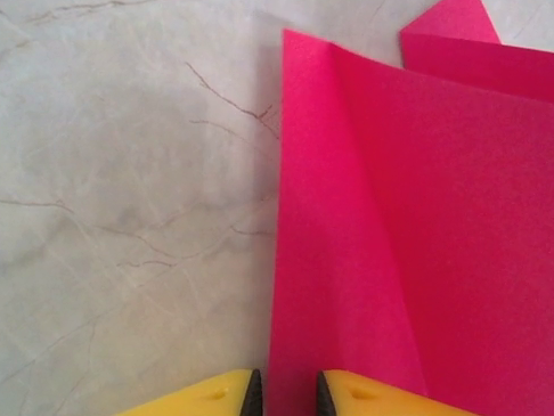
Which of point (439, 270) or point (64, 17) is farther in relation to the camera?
point (439, 270)

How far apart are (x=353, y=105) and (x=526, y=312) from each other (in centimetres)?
5.5

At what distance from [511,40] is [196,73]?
0.072 metres

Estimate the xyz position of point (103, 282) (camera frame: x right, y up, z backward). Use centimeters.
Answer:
(-3.2, -1.3, -8.1)

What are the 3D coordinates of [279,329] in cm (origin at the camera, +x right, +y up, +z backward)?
(0.1, -2.5, -9.3)

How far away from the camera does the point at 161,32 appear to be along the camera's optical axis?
0.079 metres

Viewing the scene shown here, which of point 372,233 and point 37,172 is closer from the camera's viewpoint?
point 37,172

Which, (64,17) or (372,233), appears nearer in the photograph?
(64,17)

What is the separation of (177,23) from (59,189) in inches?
1.39

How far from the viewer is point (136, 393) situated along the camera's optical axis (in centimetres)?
8.6

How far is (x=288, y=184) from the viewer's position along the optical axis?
0.293 feet

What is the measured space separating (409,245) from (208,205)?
4.4 cm

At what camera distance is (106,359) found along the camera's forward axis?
8.3cm

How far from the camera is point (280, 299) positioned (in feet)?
0.302

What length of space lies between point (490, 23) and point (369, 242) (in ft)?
0.180

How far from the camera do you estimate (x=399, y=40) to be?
0.307 feet

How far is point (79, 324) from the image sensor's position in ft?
0.265

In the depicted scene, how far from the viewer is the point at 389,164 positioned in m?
0.092

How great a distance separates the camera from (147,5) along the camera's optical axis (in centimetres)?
7.8

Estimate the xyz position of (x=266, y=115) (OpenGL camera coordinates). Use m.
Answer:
(-0.002, 0.018, -0.087)

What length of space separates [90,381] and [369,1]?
91mm
